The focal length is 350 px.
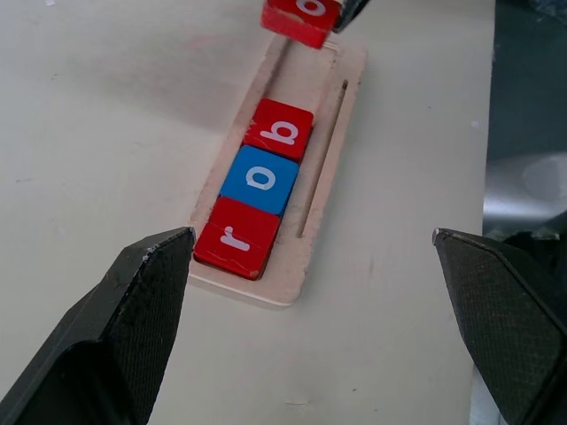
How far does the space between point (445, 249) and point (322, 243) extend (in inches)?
3.14

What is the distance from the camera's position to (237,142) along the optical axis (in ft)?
0.601

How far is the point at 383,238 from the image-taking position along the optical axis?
0.177 m

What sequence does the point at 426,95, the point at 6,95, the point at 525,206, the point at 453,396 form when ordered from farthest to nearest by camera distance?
the point at 525,206
the point at 426,95
the point at 6,95
the point at 453,396

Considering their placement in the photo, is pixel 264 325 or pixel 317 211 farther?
pixel 317 211

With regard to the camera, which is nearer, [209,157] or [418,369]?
[418,369]

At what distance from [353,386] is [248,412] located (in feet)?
0.148

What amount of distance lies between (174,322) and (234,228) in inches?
3.06

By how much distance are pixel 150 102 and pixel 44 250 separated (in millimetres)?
94

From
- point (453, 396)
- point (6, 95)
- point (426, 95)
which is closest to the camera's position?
point (453, 396)

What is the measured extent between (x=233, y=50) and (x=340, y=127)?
8.5 centimetres

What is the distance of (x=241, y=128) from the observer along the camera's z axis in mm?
187

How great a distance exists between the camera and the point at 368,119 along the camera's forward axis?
0.677 ft

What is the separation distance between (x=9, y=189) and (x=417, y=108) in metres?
0.225

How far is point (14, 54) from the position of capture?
191mm

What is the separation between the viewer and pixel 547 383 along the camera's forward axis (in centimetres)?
6.1

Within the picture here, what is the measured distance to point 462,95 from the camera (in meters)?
0.224

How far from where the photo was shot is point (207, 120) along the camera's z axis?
0.634 feet

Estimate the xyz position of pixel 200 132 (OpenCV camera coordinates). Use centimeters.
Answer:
(-4.6, -4.4, 19.0)

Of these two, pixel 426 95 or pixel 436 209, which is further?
pixel 426 95

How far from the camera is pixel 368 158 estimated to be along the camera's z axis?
195mm

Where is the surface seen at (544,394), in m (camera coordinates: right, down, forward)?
(0.046, 0.032, 0.061)

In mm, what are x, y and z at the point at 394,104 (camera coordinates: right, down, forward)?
(67, -67, 213)
